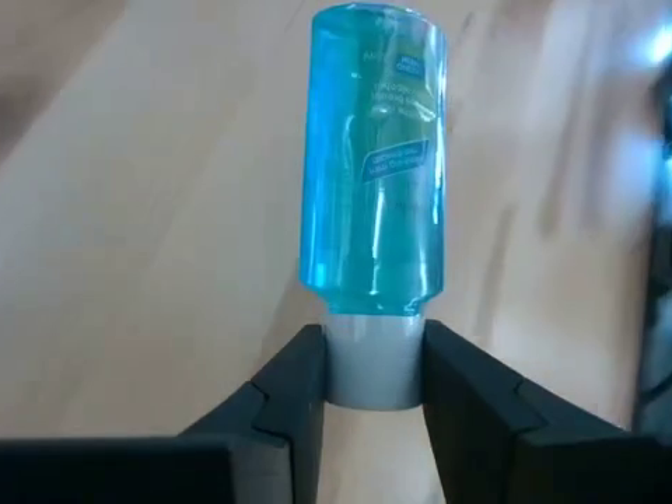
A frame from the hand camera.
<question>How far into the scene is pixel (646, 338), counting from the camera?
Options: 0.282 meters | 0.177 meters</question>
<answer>0.282 meters</answer>
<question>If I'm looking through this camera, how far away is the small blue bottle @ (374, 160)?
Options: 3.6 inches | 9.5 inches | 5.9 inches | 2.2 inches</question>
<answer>3.6 inches</answer>
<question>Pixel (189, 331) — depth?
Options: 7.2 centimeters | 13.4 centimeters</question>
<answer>13.4 centimeters</answer>
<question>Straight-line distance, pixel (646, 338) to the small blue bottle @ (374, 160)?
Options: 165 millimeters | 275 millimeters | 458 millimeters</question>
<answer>275 millimeters</answer>
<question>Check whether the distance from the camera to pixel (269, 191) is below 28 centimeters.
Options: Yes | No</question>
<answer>Yes</answer>
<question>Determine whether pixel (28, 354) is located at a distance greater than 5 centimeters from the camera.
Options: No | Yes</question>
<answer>Yes</answer>
